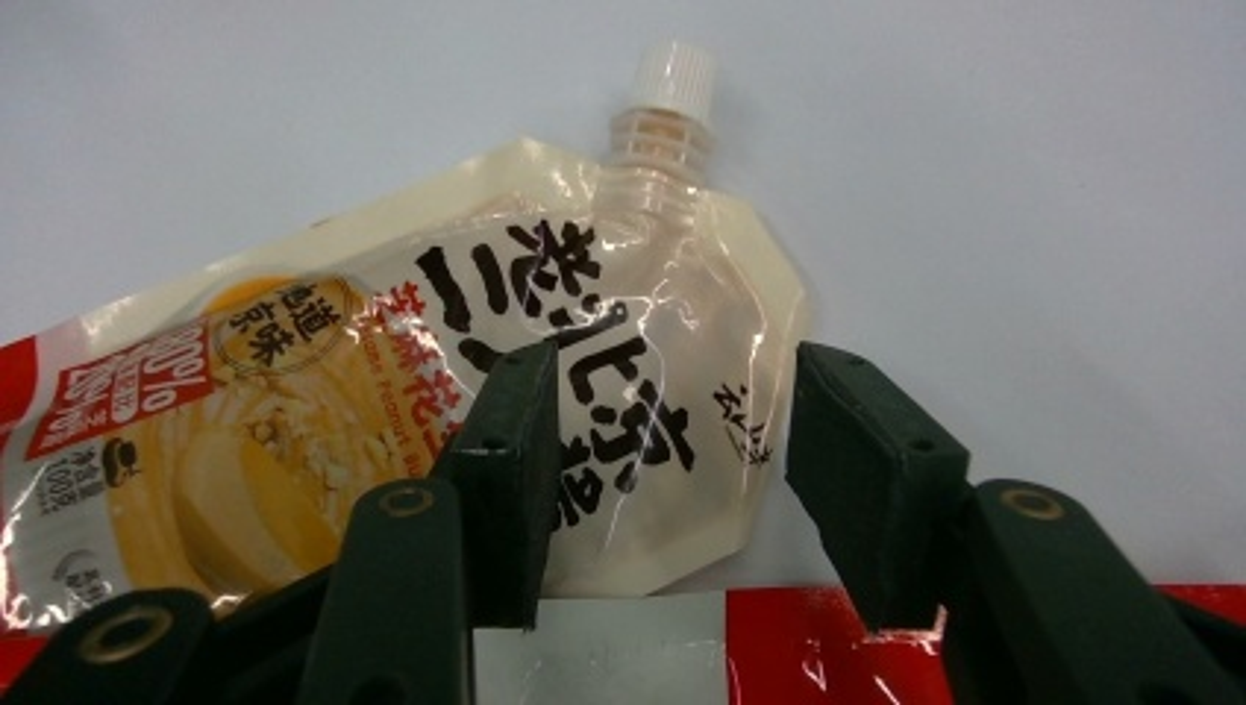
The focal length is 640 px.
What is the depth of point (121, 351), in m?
0.117
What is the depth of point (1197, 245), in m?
0.137
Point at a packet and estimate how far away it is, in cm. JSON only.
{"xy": [201, 436], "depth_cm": 10.5}
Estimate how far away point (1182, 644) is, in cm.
4.9
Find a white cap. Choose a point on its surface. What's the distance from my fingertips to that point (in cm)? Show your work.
Where the fingertips would meet: pixel (672, 389), depth ≈ 11.2 cm
White cap: pixel (671, 86), depth ≈ 12.7 cm
Ahead = object depth - fingertip depth = 12.7 - 11.2 = 1.5 cm
Right of the fingertips ≈ 0.1 cm
Down from the fingertips ≈ -6.0 cm
Distance = √(ahead² + right² + down²) = √(1.5² + 0.1² + (-6.0)²) = 6.2 cm
